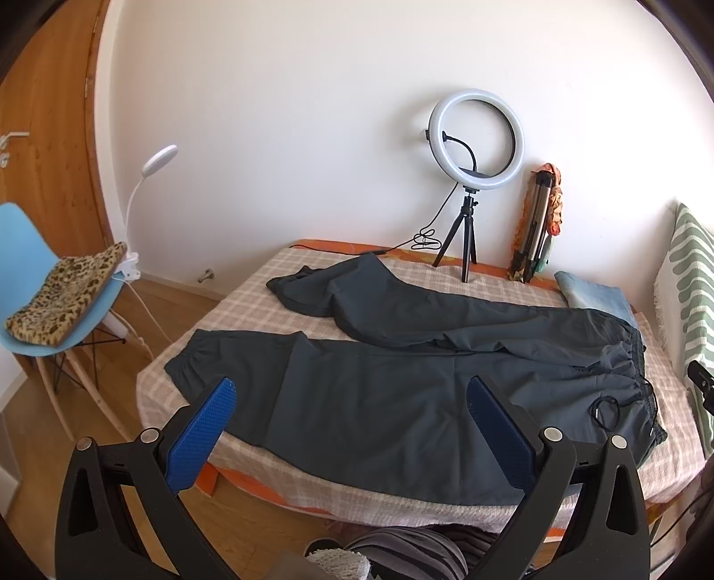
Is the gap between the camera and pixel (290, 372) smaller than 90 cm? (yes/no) yes
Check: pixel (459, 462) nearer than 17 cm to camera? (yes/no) no
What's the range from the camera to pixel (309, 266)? 67.3 cm
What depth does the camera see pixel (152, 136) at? 78.9 cm
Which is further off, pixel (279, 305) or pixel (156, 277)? pixel (156, 277)
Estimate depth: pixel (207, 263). 106.7 cm
